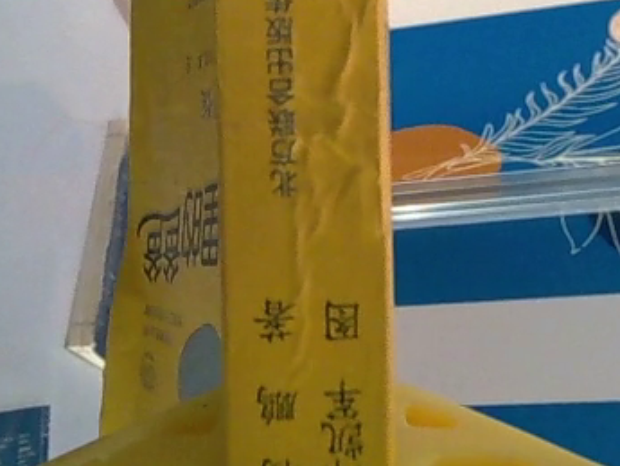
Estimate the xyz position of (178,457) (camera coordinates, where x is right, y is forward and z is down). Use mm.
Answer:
(-14, 75, 23)

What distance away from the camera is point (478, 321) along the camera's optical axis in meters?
0.774

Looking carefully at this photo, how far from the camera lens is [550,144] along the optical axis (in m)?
0.759

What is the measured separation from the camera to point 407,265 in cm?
82.2

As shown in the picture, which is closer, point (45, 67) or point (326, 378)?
point (326, 378)

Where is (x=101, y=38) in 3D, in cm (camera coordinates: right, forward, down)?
(-16.6, 54.8, -15.4)

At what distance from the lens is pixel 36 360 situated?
445mm

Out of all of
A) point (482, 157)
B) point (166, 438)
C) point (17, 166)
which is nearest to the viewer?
point (166, 438)

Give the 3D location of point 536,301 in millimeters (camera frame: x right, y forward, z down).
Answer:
(242, 771, 72)

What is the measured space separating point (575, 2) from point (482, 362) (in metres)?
0.372

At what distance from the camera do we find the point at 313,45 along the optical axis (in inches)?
2.24

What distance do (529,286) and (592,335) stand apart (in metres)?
0.080

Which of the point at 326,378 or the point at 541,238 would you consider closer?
the point at 326,378

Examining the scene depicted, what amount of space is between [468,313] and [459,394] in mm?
88

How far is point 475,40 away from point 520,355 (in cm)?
33.1

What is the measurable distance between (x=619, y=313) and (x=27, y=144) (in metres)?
0.600

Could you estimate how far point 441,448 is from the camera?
77 millimetres

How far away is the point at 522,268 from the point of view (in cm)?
79.2

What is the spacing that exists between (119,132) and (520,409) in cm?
47.1

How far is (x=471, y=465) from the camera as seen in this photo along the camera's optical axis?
0.075m

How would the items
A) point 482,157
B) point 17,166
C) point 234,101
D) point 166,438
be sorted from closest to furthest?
point 234,101, point 166,438, point 17,166, point 482,157

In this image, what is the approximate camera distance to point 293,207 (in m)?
0.058

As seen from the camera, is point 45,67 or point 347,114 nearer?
point 347,114
